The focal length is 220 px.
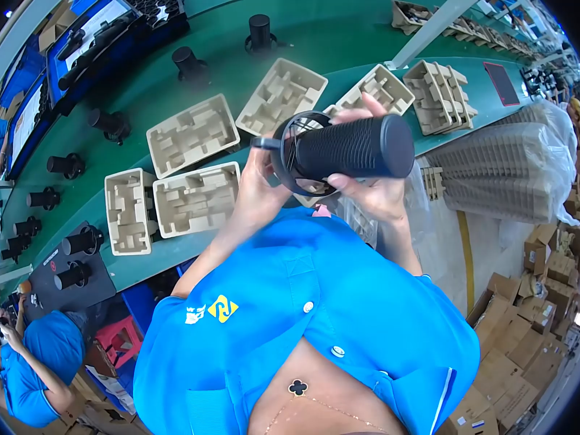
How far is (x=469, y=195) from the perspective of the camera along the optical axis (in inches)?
44.52

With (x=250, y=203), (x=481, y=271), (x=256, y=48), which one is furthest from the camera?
(x=481, y=271)

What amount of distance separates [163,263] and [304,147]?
1.910 ft

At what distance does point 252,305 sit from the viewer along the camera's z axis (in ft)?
0.61

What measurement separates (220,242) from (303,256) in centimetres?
13.0

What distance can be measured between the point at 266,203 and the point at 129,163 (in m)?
0.56

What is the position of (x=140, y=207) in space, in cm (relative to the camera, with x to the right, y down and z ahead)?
(-37.6, -2.6, 46.8)

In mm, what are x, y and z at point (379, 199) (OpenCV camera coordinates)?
(94, -19, 219)

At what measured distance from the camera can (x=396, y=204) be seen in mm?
224

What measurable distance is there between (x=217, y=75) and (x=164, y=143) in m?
0.34

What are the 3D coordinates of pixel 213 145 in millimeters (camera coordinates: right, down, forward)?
(-177, -169, 476)

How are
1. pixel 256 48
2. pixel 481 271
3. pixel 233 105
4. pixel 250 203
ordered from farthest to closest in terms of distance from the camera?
pixel 481 271, pixel 233 105, pixel 256 48, pixel 250 203

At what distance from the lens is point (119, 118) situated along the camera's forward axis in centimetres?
47.7

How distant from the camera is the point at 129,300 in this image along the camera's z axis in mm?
997

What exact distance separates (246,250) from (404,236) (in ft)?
0.66

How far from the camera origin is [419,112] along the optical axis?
59.4 cm

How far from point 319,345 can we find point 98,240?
73.3 cm

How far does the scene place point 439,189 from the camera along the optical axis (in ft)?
4.29

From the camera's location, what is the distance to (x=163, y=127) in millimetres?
460

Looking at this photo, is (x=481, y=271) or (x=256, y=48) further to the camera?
(x=481, y=271)

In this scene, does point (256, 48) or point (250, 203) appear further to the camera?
point (256, 48)

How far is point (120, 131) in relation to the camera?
19.34 inches
